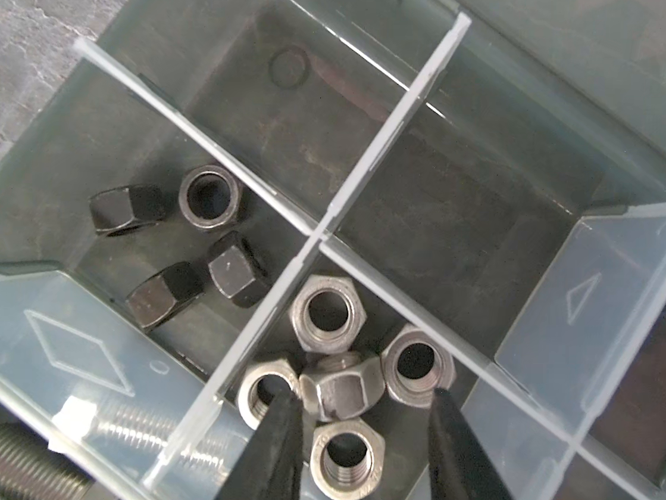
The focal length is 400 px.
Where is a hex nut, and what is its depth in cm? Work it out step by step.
Pixel: (238, 275)
Opposite edges: (214, 284), (255, 259)
Span in pixels = sqrt((255 - 214)^2 + (284 - 259)^2) = 48 px
True span: about 1.4 cm
Depth = focal length * true span / span in pixels = 400 * 1.4 / 48 = 11.7 cm
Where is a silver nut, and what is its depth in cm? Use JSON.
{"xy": [349, 446], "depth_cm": 13.7}
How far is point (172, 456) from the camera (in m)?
0.088
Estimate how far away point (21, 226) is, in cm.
11.4
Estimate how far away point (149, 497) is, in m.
0.086
